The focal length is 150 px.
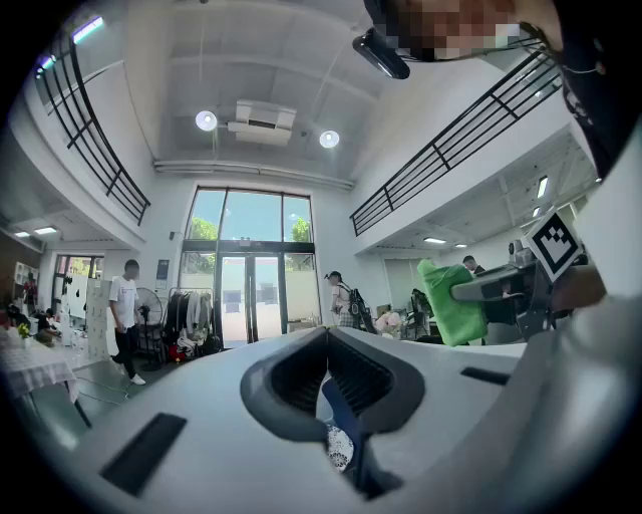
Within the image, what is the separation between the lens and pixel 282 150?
383.6 centimetres

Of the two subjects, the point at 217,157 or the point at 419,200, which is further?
the point at 217,157

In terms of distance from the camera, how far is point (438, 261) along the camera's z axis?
6.059 meters

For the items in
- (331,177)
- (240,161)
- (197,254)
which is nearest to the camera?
(197,254)

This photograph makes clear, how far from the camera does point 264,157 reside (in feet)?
12.509

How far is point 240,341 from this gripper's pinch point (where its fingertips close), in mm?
3773

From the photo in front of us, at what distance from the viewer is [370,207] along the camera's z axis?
3919mm

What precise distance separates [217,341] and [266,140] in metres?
4.706

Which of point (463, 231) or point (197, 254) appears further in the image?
point (463, 231)

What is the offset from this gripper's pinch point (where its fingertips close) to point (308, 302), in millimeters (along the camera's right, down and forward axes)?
(-375, 1138, 3588)

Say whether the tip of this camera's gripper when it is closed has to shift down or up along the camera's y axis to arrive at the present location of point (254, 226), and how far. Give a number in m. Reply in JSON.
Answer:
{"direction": "up", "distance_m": 0.821}

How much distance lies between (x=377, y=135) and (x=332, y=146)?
1395 mm

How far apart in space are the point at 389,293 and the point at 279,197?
453.7cm

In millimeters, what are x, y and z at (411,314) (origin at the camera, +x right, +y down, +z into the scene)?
(2919, 1958, 4389)

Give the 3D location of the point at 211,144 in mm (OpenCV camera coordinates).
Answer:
(-3079, -3070, 3038)

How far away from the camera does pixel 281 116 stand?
8.621ft

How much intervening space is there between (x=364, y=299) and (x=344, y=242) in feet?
5.655

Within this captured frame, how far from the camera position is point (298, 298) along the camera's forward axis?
363.3cm

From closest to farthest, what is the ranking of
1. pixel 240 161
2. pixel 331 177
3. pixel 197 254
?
1. pixel 197 254
2. pixel 240 161
3. pixel 331 177

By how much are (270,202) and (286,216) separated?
2.135ft

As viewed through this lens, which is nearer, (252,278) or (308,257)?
(252,278)

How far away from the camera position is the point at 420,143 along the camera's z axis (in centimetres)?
238.8

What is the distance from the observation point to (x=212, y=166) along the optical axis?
3077mm

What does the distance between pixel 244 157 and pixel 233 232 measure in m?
2.204

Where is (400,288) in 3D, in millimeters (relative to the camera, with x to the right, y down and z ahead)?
(2624, 1126, 4733)

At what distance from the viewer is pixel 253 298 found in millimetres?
3241

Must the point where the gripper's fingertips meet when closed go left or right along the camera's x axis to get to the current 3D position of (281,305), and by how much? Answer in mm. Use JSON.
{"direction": "left", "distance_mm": 993}
